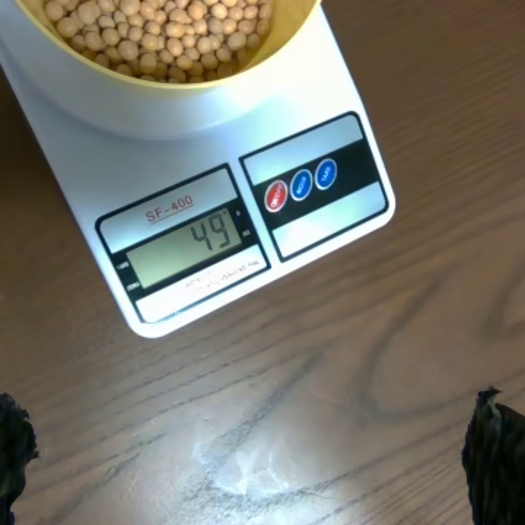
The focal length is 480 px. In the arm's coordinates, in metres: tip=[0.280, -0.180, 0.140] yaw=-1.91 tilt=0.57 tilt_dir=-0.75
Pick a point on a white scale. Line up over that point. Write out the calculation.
White scale: at (213, 209)
Where the gripper would land: (176, 347)
Error right in the picture ≈ 0.014 m
Error up in the picture ≈ 0.066 m
Picture right, in the arm's axes = (cos(yaw), sin(yaw)) = (cos(-1.91), sin(-1.91)) = (-0.333, -0.943)
Picture up, in the arm's axes = (-sin(yaw), cos(yaw)) = (0.943, -0.333)
Move = error right * picture right + error up * picture up = 0.014 * (-0.333, -0.943) + 0.066 * (0.943, -0.333) = (0.058, -0.035) m
Goal = tip + move = (0.280, -0.180) + (0.058, -0.035) = (0.338, -0.215) m
Length of the move = sqrt(0.058^2 + (-0.035)^2) = 0.068 m
Already lined up (within 0.02 m)? 0.068 >= 0.02, so no
